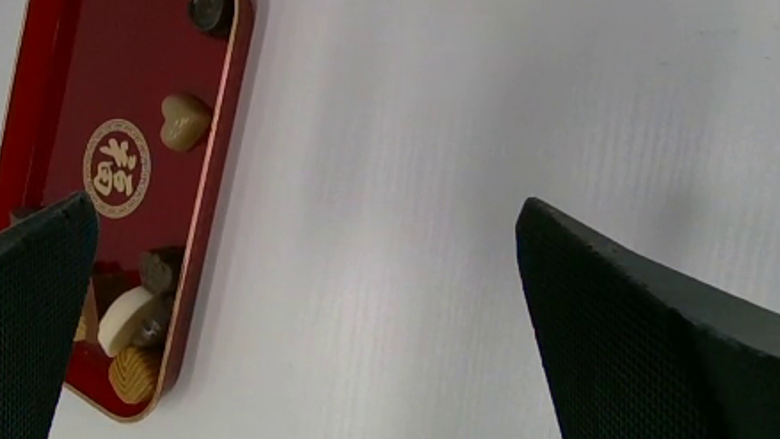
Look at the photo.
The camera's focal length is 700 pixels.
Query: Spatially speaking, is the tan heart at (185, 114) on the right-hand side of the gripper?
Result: no
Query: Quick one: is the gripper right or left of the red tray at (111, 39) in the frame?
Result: right
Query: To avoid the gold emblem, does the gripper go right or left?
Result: right
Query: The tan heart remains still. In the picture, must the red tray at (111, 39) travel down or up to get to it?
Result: down
